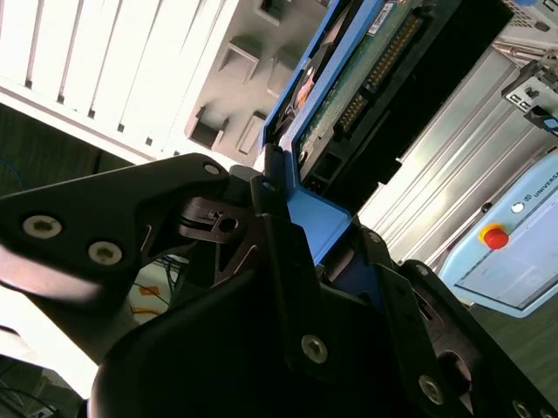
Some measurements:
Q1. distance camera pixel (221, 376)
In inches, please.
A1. I'd estimate 2.4 inches.

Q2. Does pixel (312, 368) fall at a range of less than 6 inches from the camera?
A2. yes

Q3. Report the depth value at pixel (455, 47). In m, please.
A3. The camera is 0.104 metres from pixel (455, 47).

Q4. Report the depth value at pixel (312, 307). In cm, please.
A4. I'd estimate 7.6 centimetres.

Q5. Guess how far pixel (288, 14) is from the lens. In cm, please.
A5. Looks like 38.3 centimetres.

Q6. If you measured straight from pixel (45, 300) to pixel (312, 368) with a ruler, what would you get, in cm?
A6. Close to 5.3 centimetres.

